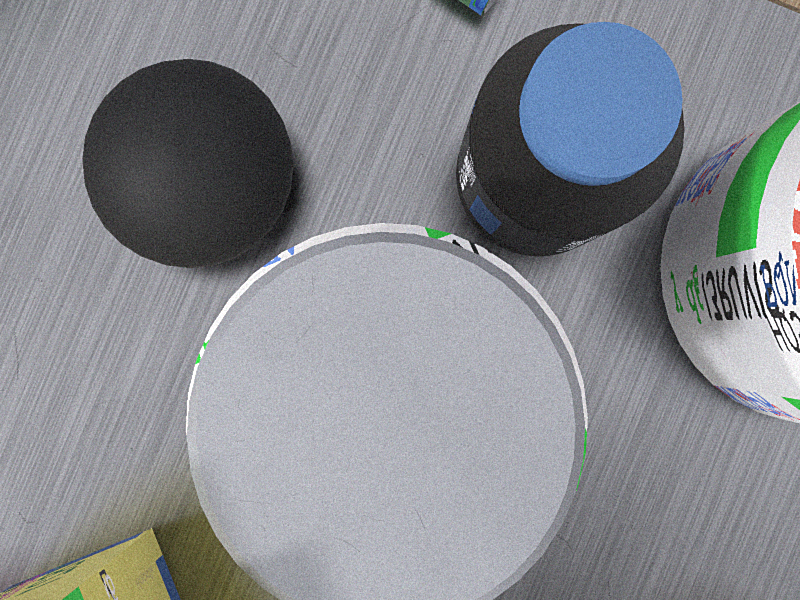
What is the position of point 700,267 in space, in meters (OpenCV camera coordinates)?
(0.072, -0.008, 0.307)

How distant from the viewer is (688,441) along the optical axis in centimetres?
35.8

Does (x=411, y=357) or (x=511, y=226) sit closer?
(x=411, y=357)

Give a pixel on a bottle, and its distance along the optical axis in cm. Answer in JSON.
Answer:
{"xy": [570, 137], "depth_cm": 24.5}

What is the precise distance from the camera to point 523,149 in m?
0.263

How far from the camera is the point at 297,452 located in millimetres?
229

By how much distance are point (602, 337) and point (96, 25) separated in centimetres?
16.7

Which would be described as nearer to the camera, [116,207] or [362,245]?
[362,245]

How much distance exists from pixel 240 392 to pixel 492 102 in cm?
8.8

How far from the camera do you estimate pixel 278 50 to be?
1.183ft

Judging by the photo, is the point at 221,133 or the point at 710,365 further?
the point at 710,365

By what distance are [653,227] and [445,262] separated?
0.475 ft

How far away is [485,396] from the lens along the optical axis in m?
0.229

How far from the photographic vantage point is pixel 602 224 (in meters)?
0.276

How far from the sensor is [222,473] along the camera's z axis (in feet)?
0.751

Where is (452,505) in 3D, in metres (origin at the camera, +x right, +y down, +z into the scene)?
(0.009, 0.037, 0.229)

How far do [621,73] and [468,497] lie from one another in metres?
0.086

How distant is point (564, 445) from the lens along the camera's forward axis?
9.01 inches
